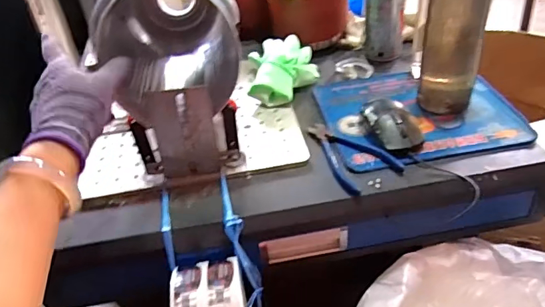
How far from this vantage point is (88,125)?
1.372 ft

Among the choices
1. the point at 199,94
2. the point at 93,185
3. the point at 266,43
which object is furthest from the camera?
the point at 266,43

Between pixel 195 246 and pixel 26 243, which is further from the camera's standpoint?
pixel 195 246

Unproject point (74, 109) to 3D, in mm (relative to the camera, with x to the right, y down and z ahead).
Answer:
(-173, -38, 412)

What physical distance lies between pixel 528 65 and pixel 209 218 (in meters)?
1.29

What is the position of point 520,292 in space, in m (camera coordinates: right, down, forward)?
(0.323, 0.181, 0.612)

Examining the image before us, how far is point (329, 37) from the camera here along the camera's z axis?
84.3cm

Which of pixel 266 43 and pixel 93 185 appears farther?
pixel 266 43

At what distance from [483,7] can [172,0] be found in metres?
0.51

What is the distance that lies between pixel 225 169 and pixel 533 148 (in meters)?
0.40

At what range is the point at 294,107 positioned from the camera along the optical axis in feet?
2.35

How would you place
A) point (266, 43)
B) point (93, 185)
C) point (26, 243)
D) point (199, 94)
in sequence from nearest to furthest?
point (26, 243)
point (199, 94)
point (93, 185)
point (266, 43)

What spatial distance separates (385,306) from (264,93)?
338 mm

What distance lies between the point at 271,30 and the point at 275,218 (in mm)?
411

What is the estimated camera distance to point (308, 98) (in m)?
0.74

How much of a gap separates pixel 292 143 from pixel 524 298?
1.179 feet

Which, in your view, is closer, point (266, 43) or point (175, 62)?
point (175, 62)

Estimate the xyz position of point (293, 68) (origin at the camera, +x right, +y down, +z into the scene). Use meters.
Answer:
(0.032, -0.130, 0.720)

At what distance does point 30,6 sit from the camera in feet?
3.42

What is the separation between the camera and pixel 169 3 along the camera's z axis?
82.8 cm

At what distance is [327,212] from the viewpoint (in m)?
0.56

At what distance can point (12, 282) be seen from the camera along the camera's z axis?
0.999 feet

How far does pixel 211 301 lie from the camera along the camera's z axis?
18.80 inches
